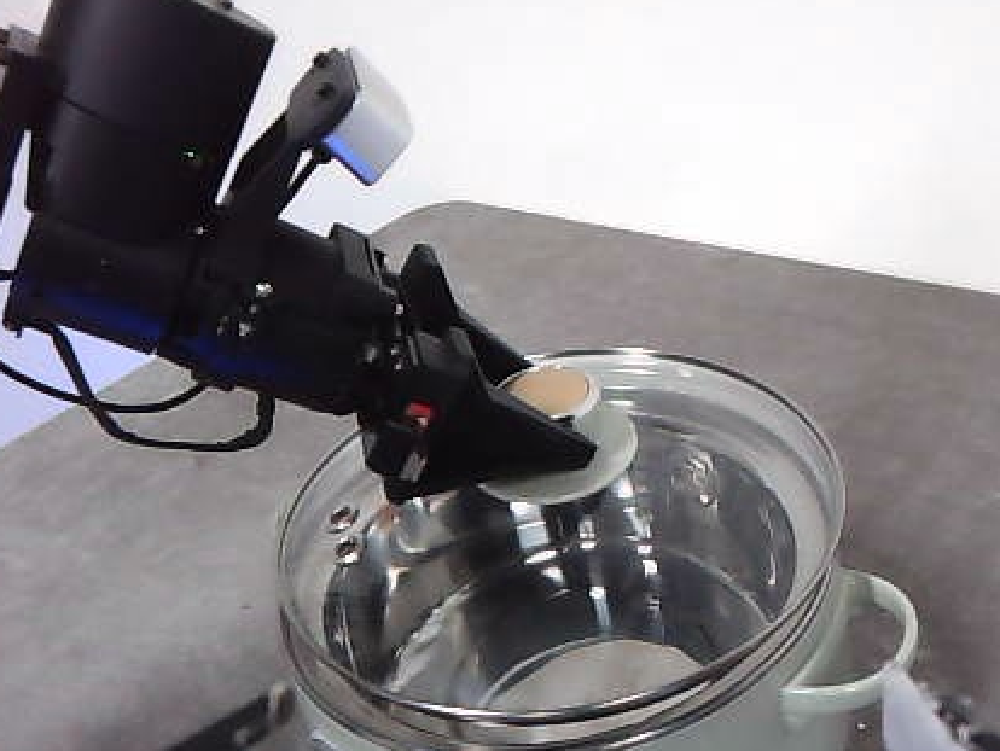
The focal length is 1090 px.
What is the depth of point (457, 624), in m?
0.554
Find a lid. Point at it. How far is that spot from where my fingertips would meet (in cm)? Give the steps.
Where the fingertips would meet: pixel (602, 716), depth ≈ 13.4 cm
Lid: pixel (464, 624), depth ≈ 55.7 cm
Forward = object depth - fingertip depth = 55.7 - 13.4 = 42.3 cm
Right of the fingertips ≈ -7.1 cm
Down from the fingertips ≈ 3.4 cm
Total distance = sqrt(forward^2 + right^2 + down^2) = sqrt(42.3^2 + (-7.1)^2 + 3.4^2) = 43.0 cm
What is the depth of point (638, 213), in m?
1.011
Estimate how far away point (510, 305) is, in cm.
93.2
